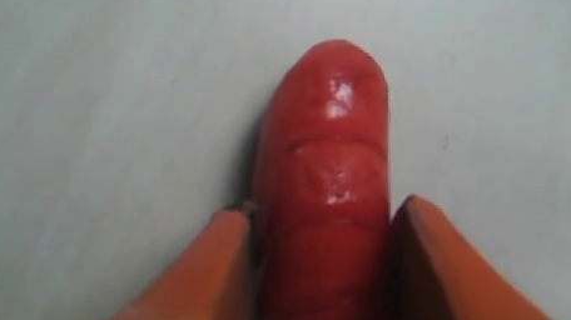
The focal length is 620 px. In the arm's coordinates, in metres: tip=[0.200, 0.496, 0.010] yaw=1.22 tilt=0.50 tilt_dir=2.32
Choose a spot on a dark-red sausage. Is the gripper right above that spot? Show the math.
Dark-red sausage: pixel (321, 188)
Going straight down, the gripper lands at: (329, 248)
Gap right in the image ≈ -0.006 m
Gap up in the image ≈ 0.013 m
Image right, in the arm's axes = (cos(yaw), sin(yaw)) = (cos(1.22), sin(1.22)) = (0.344, 0.939)
Image up, in the arm's axes = (-sin(yaw), cos(yaw)) = (-0.939, 0.344)
Move = gap right × image right + gap up × image up = -0.006 × (0.344, 0.939) + 0.013 × (-0.939, 0.344) = (-0.014, -0.001) m
Target = tip + move = (0.200, 0.496) + (-0.014, -0.001) = (0.186, 0.495) m
Length of the move = √((-0.014)² + (-0.001)²) = 0.014 m
Lined up (within 0.02 m)? 0.014 < 0.02, so yes
